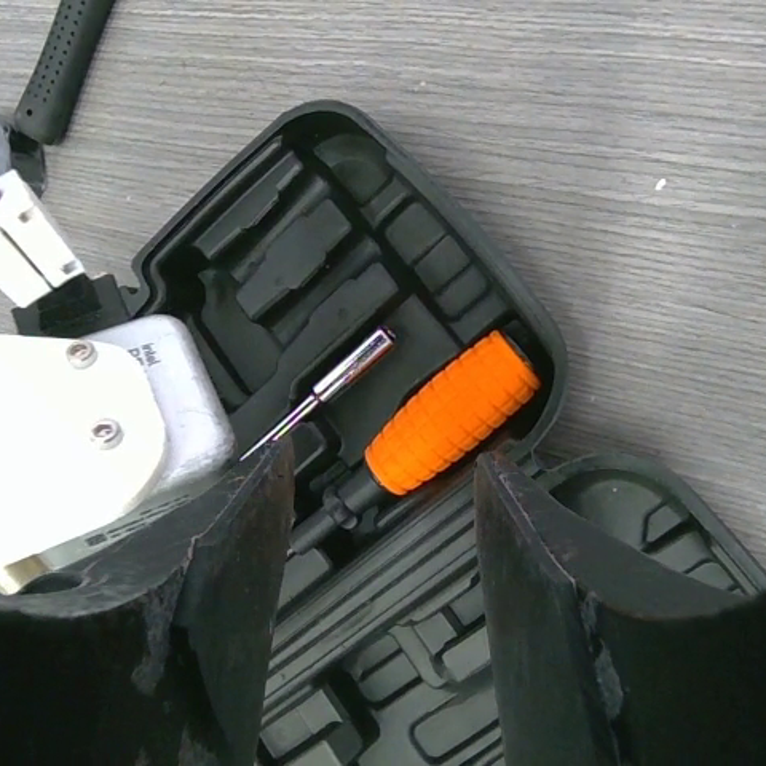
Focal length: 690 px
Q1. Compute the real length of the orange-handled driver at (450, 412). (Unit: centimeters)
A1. Somewhere around 10.5 cm.

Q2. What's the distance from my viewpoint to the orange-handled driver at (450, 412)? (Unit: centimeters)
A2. Approximately 22.6 cm.

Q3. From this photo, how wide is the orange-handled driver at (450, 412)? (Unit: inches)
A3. I'd estimate 0.9 in.

